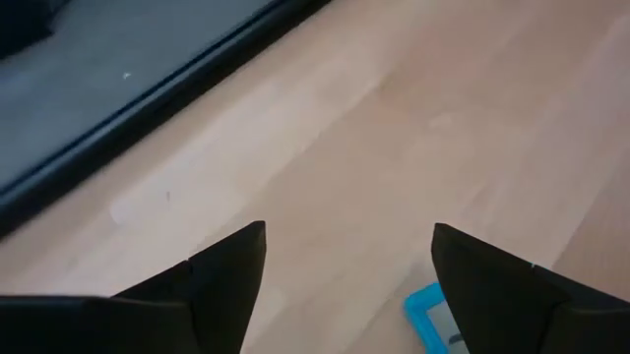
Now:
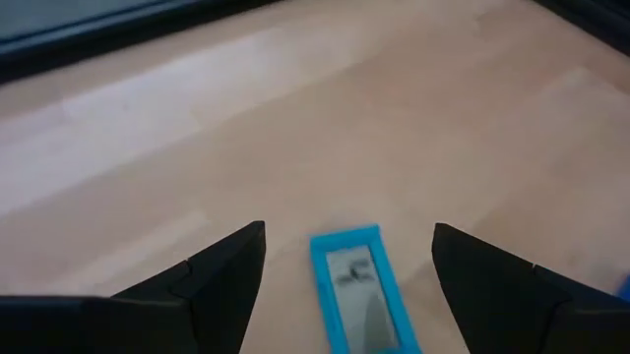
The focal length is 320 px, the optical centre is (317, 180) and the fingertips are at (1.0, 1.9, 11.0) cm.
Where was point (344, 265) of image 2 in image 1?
[451, 323]
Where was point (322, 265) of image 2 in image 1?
[426, 326]
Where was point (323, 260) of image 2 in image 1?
[425, 320]
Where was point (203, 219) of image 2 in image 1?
[285, 300]
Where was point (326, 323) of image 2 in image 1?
out of view
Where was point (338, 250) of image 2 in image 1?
[436, 305]
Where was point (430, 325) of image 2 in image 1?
out of view
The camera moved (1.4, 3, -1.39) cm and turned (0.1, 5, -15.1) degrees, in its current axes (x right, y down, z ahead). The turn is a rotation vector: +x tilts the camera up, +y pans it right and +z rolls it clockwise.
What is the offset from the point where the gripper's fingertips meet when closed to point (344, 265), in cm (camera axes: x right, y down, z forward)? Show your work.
In image 1: (451, 323)
Lens distortion: small
With the camera's turn undone = (451, 323) rotated by (-0.1, -5, 15.1) degrees = (379, 345)
Parallax in y = 345 - 265 = 80 px
Pixels from centre = 345 - 180 = 165 px
Depth = (focal length * move down - pixels from centre * move ahead) / parallax = (320 * 3 - 165 * (-1.39)) / 80 = (960 - (-229.35)) / 80 = 1189.35 / 80 = 14.9 cm
Right of the camera = (x - centre x) * depth / focal length = (344 - 317) * 14.9 / 320 = 1.3 cm
Down from the camera = (y - centre y) * depth / focal length = (265 - 180) * 14.9 / 320 = 4.0 cm
From the fingertips = (right, down, depth) - fingertips = (1.3, 4.0, 14.9) - (1.0, 1.9, 11.0) = (0.3, 2.1, 3.9) cm
Between the fingers? no
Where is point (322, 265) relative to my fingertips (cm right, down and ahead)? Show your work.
In image 1: (426, 326)
Lens distortion: small
With the camera's turn undone = (426, 326) rotated by (-0.1, -5, 15.1) degrees = (355, 343)
Parallax in y = 343 - 265 = 78 px
Pixels from centre = 343 - 180 = 163 px
Depth = (focal length * move down - pixels from centre * move ahead) / parallax = (320 * 3 - 163 * (-1.39)) / 78 = (960 - (-226.57)) / 78 = 1186.57 / 78 = 15.2 cm
Right of the camera = (x - centre x) * depth / focal length = (322 - 317) * 15.2 / 320 = 0.2 cm
Down from the camera = (y - centre y) * depth / focal length = (265 - 180) * 15.2 / 320 = 4.0 cm
From the fingertips = (right, down, depth) - fingertips = (0.2, 4.0, 15.2) - (1.0, 1.9, 11.0) = (-0.8, 2.1, 4.2) cm
Between the fingers? no
